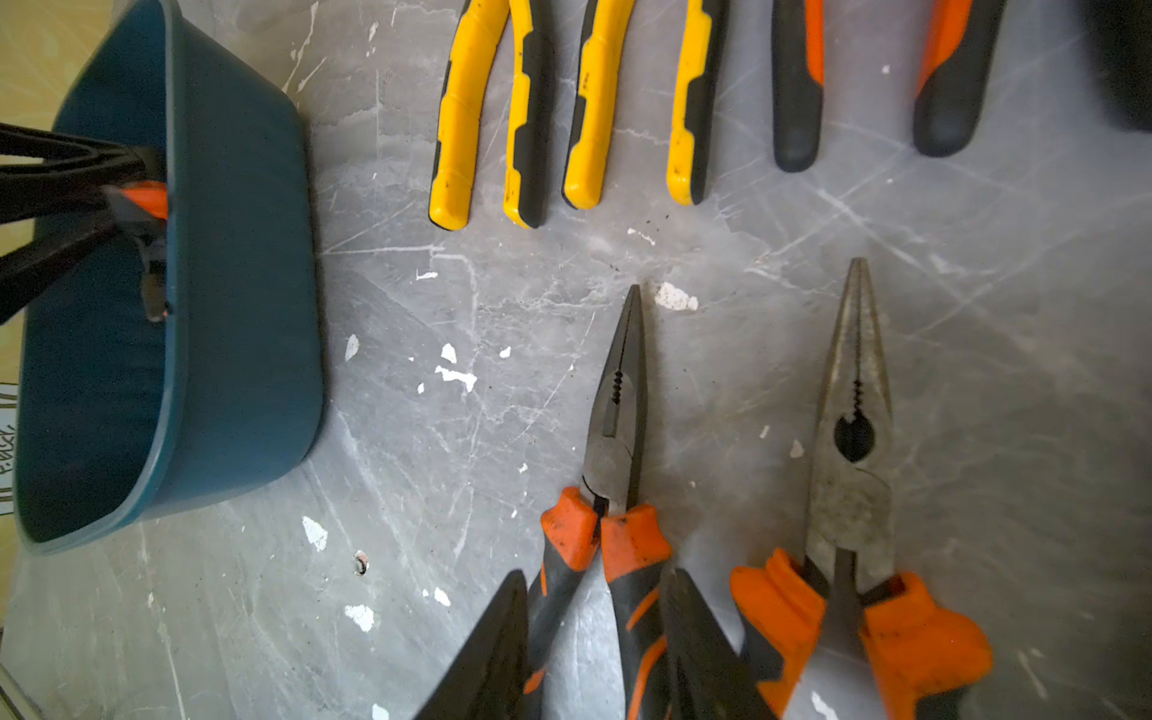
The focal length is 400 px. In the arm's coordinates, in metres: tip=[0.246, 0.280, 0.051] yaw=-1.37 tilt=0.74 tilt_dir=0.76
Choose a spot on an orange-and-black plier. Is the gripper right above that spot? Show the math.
Orange-and-black plier: at (605, 521)
Where the gripper would land: (628, 561)
Offset right in the picture ≈ -0.008 m
Offset up in the picture ≈ 0.009 m
Picture right, in the arm's axes = (cos(yaw), sin(yaw)) = (cos(-1.37), sin(-1.37)) = (0.199, -0.980)
Picture up, in the arm's axes = (-sin(yaw), cos(yaw)) = (0.980, 0.199)
Move = offset right * picture right + offset up * picture up = -0.008 * (0.199, -0.980) + 0.009 * (0.980, 0.199) = (0.007, 0.010) m
Target = tip + move = (0.246, 0.280) + (0.007, 0.010) = (0.253, 0.290) m
Length of the move = sqrt(0.007^2 + 0.010^2) = 0.012 m
Lined up (within 0.02 m)? 0.012 < 0.02, so yes
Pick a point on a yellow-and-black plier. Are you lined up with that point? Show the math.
Yellow-and-black plier: at (458, 181)
Where the gripper would land: (628, 561)
Offset right in the picture ≈ -0.078 m
Offset up in the picture ≈ 0.132 m
Picture right, in the arm's axes = (cos(yaw), sin(yaw)) = (cos(-1.37), sin(-1.37)) = (0.199, -0.980)
Picture up, in the arm's axes = (-sin(yaw), cos(yaw)) = (0.980, 0.199)
Move = offset right * picture right + offset up * picture up = -0.078 * (0.199, -0.980) + 0.132 * (0.980, 0.199) = (0.114, 0.103) m
Target = tip + move = (0.246, 0.280) + (0.114, 0.103) = (0.360, 0.383) m
Length of the move = sqrt(0.114^2 + 0.103^2) = 0.154 m
Lined up (within 0.02 m)? 0.154 >= 0.02, so no
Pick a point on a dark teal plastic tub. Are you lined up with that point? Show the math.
Dark teal plastic tub: at (165, 416)
Where the gripper would land: (628, 561)
Offset right in the picture ≈ -0.154 m
Offset up in the picture ≈ 0.037 m
Picture right, in the arm's axes = (cos(yaw), sin(yaw)) = (cos(-1.37), sin(-1.37)) = (0.199, -0.980)
Picture up, in the arm's axes = (-sin(yaw), cos(yaw)) = (0.980, 0.199)
Move = offset right * picture right + offset up * picture up = -0.154 * (0.199, -0.980) + 0.037 * (0.980, 0.199) = (0.006, 0.158) m
Target = tip + move = (0.246, 0.280) + (0.006, 0.158) = (0.252, 0.438) m
Length of the move = sqrt(0.006^2 + 0.158^2) = 0.158 m
Lined up (within 0.02 m)? 0.158 >= 0.02, so no
